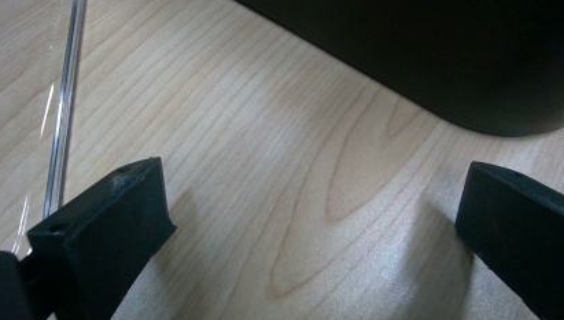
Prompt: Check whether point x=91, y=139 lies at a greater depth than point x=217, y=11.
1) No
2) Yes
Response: 1

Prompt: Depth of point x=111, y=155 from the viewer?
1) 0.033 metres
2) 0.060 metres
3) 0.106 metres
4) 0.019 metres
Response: 3

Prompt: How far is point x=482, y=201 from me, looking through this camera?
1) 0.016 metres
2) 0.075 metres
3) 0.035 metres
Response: 2

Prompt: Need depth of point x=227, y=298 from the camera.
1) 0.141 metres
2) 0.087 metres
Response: 2

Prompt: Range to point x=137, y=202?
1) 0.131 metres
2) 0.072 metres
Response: 2

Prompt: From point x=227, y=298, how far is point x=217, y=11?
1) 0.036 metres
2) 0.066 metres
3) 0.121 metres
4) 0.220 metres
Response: 3

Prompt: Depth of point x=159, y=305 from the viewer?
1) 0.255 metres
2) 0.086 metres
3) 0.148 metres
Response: 2

